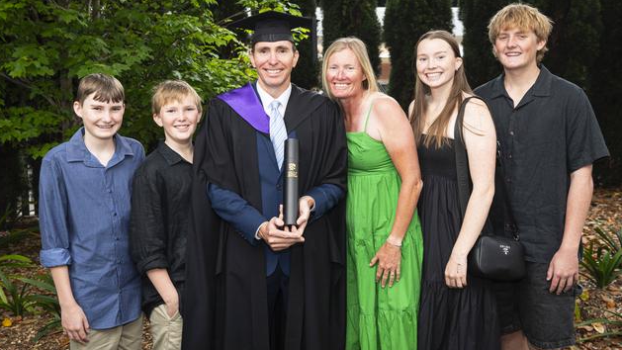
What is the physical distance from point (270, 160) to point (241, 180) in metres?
0.16

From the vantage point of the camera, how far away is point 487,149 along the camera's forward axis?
8.39 feet

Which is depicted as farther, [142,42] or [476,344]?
[142,42]

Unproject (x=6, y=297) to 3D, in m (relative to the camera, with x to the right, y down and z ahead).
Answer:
(-2.51, 1.01, 4.73)

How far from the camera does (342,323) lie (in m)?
2.80

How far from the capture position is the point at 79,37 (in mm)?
4556

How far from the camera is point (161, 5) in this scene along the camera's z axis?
17.7ft

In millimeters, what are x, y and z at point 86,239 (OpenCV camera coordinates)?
(-1019, 294, 2602)

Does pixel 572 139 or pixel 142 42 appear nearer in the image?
pixel 572 139

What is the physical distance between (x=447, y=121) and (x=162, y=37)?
3177mm

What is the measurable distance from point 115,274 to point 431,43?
183 centimetres

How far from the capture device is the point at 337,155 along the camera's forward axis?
2.75 m

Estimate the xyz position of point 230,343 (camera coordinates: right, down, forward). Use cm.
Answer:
(-38, 79, 269)

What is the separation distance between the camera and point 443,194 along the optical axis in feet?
8.85

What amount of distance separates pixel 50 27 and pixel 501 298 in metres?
3.93

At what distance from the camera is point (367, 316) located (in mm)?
2754

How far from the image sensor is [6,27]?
4.77 m

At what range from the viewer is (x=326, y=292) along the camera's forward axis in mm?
2748

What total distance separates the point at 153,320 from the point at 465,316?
4.79 ft

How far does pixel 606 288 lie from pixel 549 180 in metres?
2.46

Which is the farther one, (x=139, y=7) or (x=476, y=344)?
(x=139, y=7)
